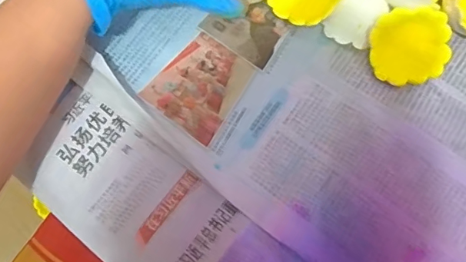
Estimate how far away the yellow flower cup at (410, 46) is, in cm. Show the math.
Endpoints: (368, 47), (451, 48)
Real size ≈ 6.3 cm
Size in pixels = √((451 - 368)² + (48 - 47)²) = 83 px
Focal length ≈ 480 px
Depth = focal length × real size / size in pixels = 480 × 6.3 / 83 = 36.4 cm
